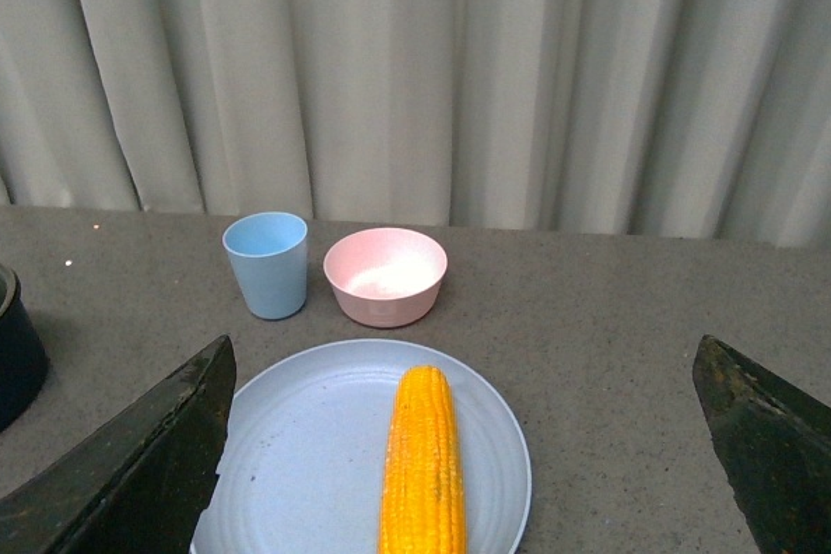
[request] Question for the scene: gripper goes 10 inches ahead in its facing direction — is the corn at (424,512) still beyond it? Write 1 for yes and 0 for no.
[reply] 0
[request] According to the camera on the gripper, do we move up or down to point at the corn at (424,512)?
[reply] down
